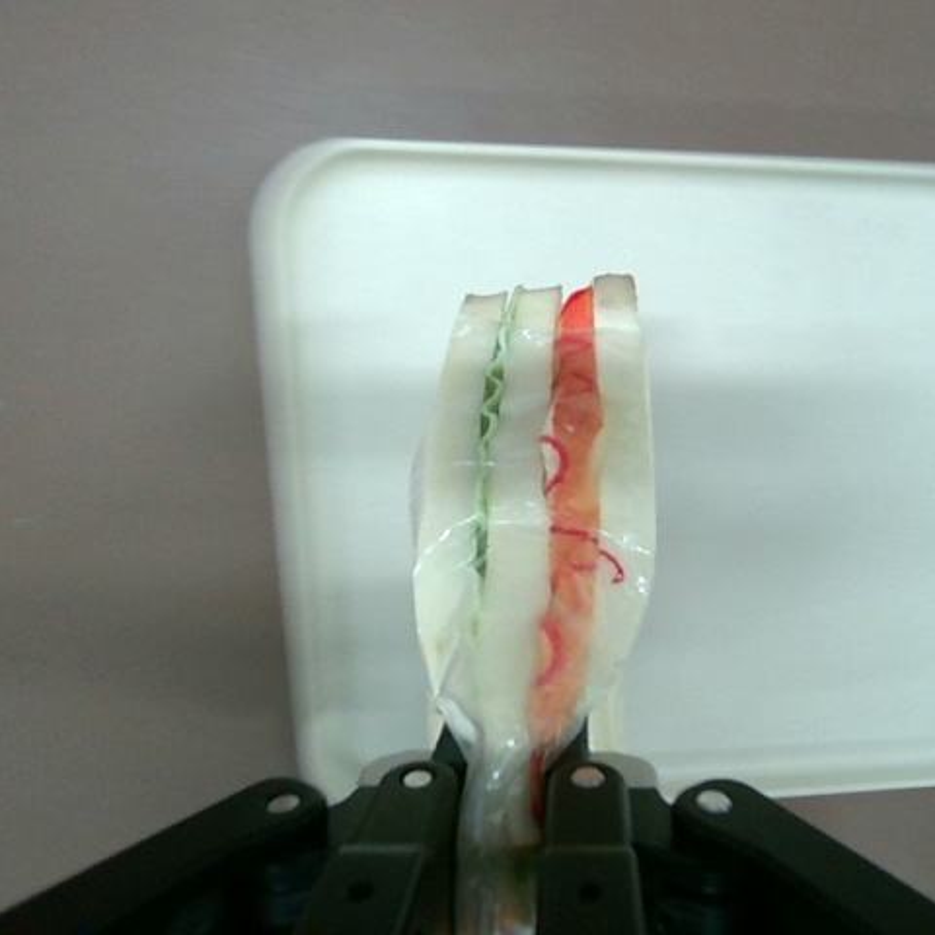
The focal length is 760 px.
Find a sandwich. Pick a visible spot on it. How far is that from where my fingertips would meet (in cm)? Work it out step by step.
Where the fingertips would meet: at (525, 719), depth ≈ 16.3 cm
Sandwich: at (532, 587), depth ≈ 13.3 cm
Ahead = object depth − fingertip depth = 13.3 − 16.3 = -3.0 cm
Right of the fingertips ≈ 0.3 cm
Down from the fingertips ≈ -3.3 cm
Distance = √(ahead² + right² + down²) = √((-3.0)² + 0.3² + (-3.3)²) = 4.5 cm
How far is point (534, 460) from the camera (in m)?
0.144
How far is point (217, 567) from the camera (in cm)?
29.2
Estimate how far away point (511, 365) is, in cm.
15.8
